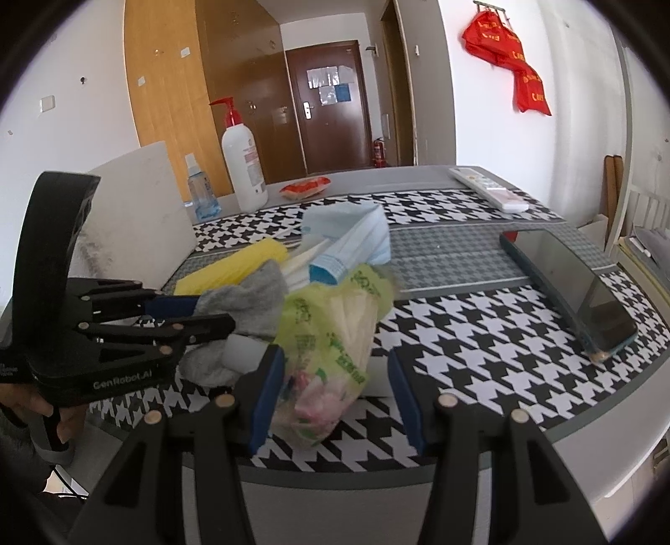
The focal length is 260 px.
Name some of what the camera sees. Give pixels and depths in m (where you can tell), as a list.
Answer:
- pump bottle (242, 168): 0.343 m
- small spray bottle (200, 189): 0.388 m
- phone (574, 285)
- remote (486, 187): 0.303 m
- red packet (305, 187): 0.377 m
- green tissue pack (330, 344): 0.109 m

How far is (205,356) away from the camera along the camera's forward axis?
5.72 inches

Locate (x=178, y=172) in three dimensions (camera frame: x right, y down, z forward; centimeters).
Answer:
(-97.5, -69.7, 126.1)

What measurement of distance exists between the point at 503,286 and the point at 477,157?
1278mm

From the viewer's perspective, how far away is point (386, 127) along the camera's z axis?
273.3cm

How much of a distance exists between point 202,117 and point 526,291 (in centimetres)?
157.9

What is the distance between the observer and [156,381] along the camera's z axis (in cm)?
9.1

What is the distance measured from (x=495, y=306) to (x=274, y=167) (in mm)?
2392

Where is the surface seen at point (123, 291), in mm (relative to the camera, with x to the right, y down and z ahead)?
(-159, 5, 143)

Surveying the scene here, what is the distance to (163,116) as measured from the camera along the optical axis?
1015 mm

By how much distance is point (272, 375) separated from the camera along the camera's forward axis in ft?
0.303

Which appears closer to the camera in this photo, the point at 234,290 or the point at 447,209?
the point at 234,290

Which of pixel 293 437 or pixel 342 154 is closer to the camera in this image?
pixel 293 437

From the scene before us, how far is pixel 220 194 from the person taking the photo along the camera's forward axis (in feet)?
4.491

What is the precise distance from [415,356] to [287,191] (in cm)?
34.6

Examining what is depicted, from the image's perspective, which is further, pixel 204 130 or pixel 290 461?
pixel 204 130

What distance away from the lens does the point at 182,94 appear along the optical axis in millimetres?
950

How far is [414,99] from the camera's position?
148.3 cm
